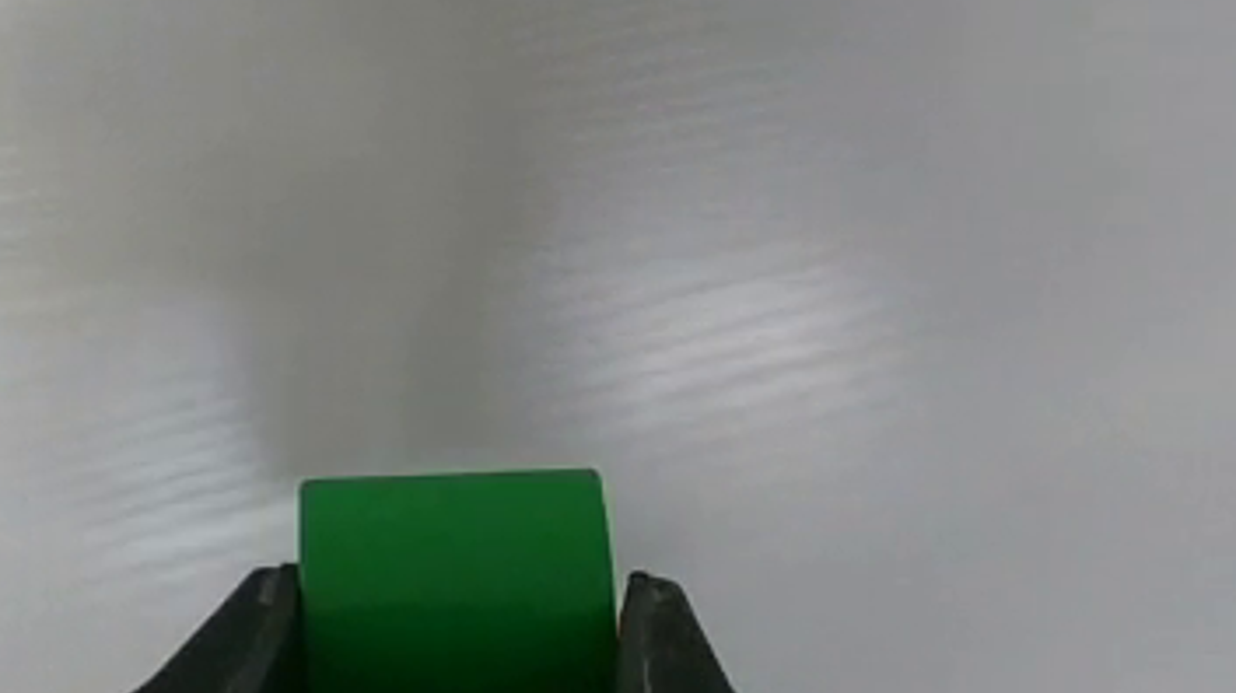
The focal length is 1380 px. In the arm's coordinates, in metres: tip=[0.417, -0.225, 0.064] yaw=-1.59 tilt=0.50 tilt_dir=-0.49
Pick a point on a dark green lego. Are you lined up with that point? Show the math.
Dark green lego: pixel (456, 589)
Spot straight below the gripper: (356, 444)
Error right in the image ~ 0.001 m
Error up in the image ~ 0.010 m, ignoring height (the point only appears below the landing spot because of the viewpoint)
Image right, in the arm's axes = (cos(yaw), sin(yaw)) = (cos(-1.59), sin(-1.59)) = (-0.019, -1.000)
Image up, in the arm's axes = (-sin(yaw), cos(yaw)) = (1.000, -0.019)
Move = error right * image right + error up * image up = 0.001 * (-0.019, -1.000) + 0.010 * (1.000, -0.019) = (0.010, -0.001) m
Target = tip + move = (0.417, -0.225) + (0.010, -0.001) = (0.427, -0.226) m
Length of the move = sqrt(0.010**2 + (-0.001)**2) = 0.010 m
Lined up (within 0.02 m)? 0.010 < 0.02, so yes
